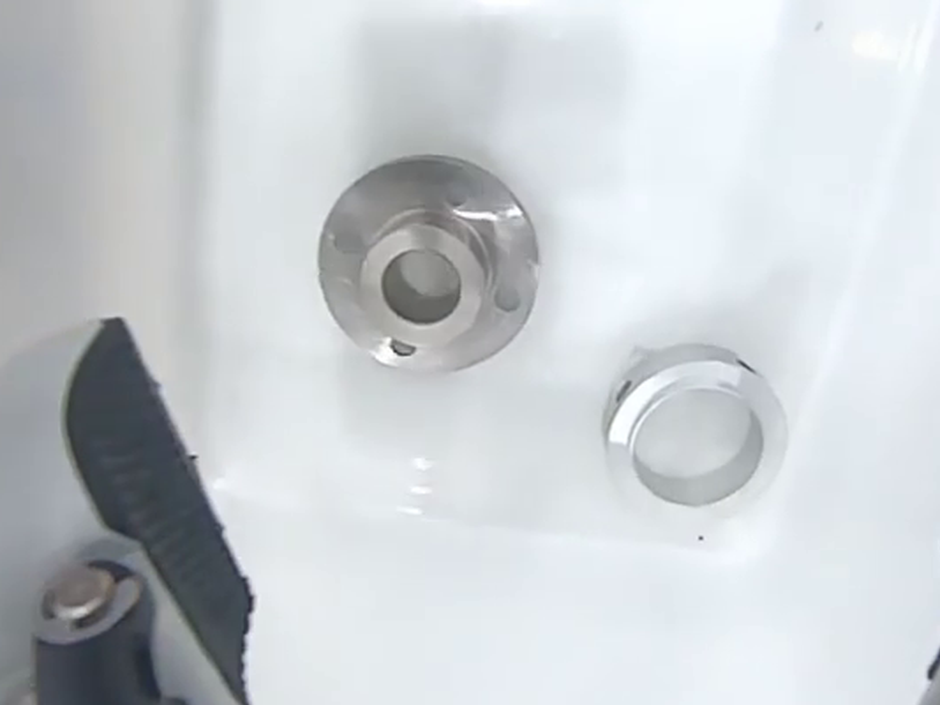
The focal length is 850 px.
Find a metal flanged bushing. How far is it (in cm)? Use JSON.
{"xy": [425, 252], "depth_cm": 20.4}
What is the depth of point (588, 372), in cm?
23.5
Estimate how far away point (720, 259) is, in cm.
22.6
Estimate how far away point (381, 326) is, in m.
0.203
